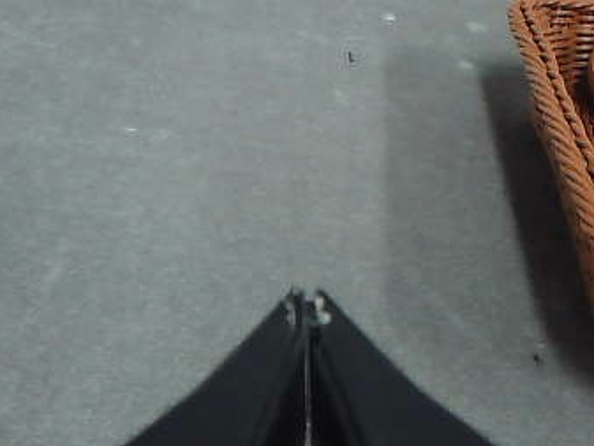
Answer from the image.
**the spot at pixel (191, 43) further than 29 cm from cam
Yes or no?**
Yes.

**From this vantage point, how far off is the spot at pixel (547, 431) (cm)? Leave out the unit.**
28

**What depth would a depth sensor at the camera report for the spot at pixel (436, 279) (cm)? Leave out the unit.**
34

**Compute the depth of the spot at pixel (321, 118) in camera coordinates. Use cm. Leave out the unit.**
44

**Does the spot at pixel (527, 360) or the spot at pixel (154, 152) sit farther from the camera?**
spot at pixel (154, 152)

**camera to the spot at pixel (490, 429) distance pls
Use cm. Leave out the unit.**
28

